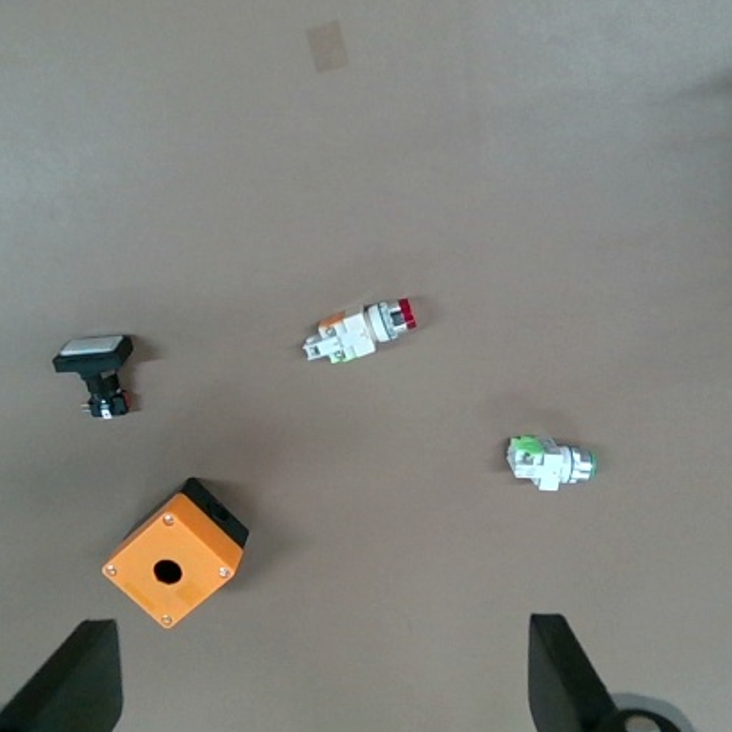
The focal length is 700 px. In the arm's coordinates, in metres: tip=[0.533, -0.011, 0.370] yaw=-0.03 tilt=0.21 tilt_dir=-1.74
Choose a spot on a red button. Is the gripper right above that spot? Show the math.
Red button: pixel (364, 328)
Spot straight below the gripper: (371, 316)
Offset right in the picture ~ -0.006 m
Offset up in the picture ~ -0.008 m
Picture right, in the arm's axes = (cos(yaw), sin(yaw)) = (cos(-0.03), sin(-0.03)) = (1.000, -0.030)
Picture up, in the arm's axes = (-sin(yaw), cos(yaw)) = (0.030, 1.000)
Move = offset right * picture right + offset up * picture up = -0.006 * (1.000, -0.030) + (-0.008) * (0.030, 1.000) = (-0.006, -0.008) m
Goal = tip + move = (0.533, -0.011) + (-0.006, -0.008) = (0.527, -0.019) m
Distance to move = sqrt((-0.006)**2 + (-0.008)**2) = 0.010 m
Lined up (within 0.02 m)? 0.010 < 0.02, so yes
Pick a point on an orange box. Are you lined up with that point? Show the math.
Orange box: pixel (174, 555)
Spot straight below the gripper: (371, 316)
Offset right in the picture ~ -0.151 m
Offset up in the picture ~ -0.176 m
Picture right, in the arm's axes = (cos(yaw), sin(yaw)) = (cos(-0.03), sin(-0.03)) = (1.000, -0.030)
Picture up, in the arm's axes = (-sin(yaw), cos(yaw)) = (0.030, 1.000)
Move = offset right * picture right + offset up * picture up = -0.151 * (1.000, -0.030) + (-0.176) * (0.030, 1.000) = (-0.156, -0.171) m
Goal = tip + move = (0.533, -0.011) + (-0.156, -0.171) = (0.377, -0.182) m
Distance to move = sqrt((-0.156)**2 + (-0.171)**2) = 0.231 m
Lined up (within 0.02 m)? 0.231 >= 0.02, so no
